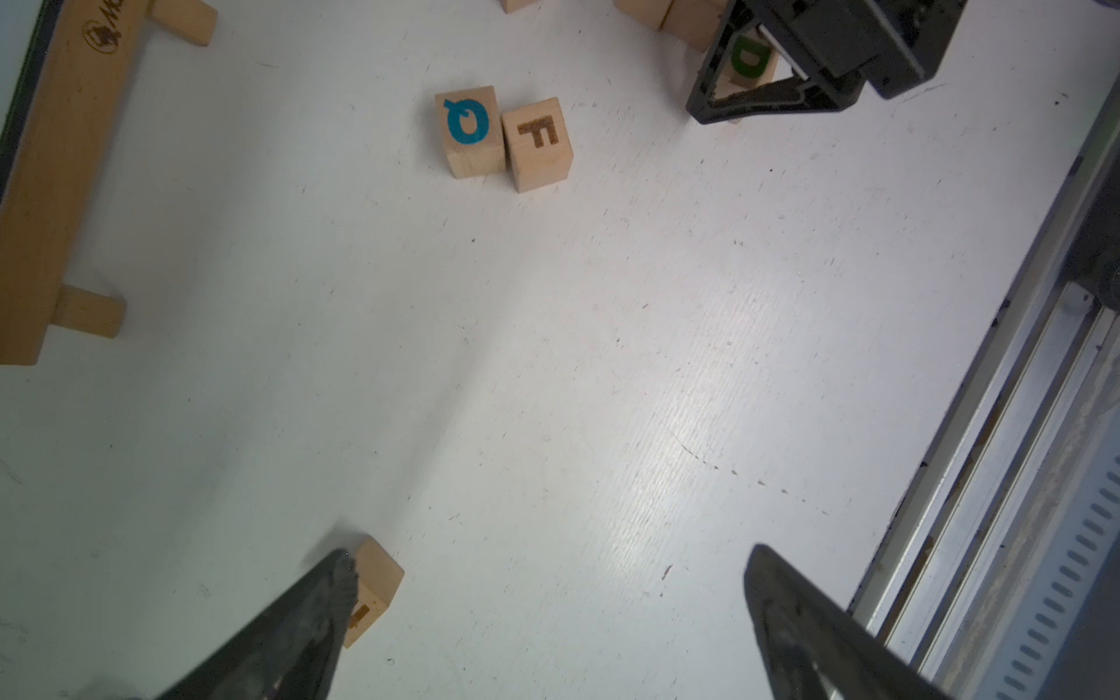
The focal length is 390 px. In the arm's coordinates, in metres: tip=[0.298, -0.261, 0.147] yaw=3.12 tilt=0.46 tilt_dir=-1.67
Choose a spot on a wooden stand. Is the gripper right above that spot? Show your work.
Wooden stand: at (87, 64)
Going straight down, the gripper lands at: (544, 433)
Offset right in the image ≈ -0.187 m
Offset up in the image ≈ 0.158 m
Image right, in the arm's axes = (cos(yaw), sin(yaw)) = (cos(3.12), sin(3.12)) = (-1.000, 0.022)
Image up, in the arm's axes = (-sin(yaw), cos(yaw)) = (-0.022, -1.000)
Move = offset right × image right + offset up × image up = -0.187 × (-1.000, 0.022) + 0.158 × (-0.022, -1.000) = (0.184, -0.162) m
New position = tip + move = (0.298, -0.261) + (0.184, -0.162) = (0.482, -0.423) m
Distance to move = √(0.184² + (-0.162)²) = 0.245 m
Lined up (within 0.02 m)? 0.245 ≥ 0.02, so no
